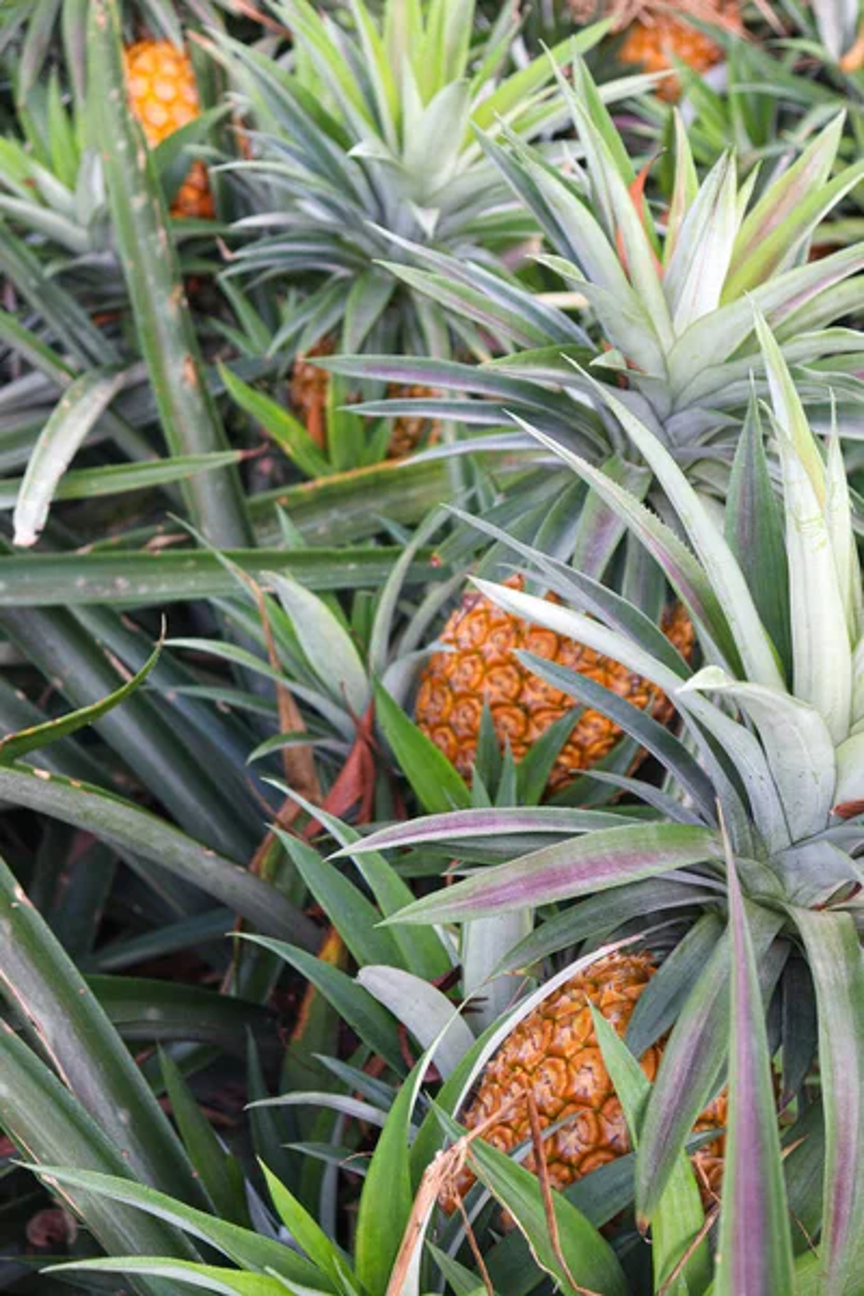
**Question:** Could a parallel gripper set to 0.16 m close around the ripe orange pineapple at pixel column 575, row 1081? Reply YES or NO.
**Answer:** YES.

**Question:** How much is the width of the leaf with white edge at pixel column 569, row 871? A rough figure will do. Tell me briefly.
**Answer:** Around 0.02 m, I'd say.

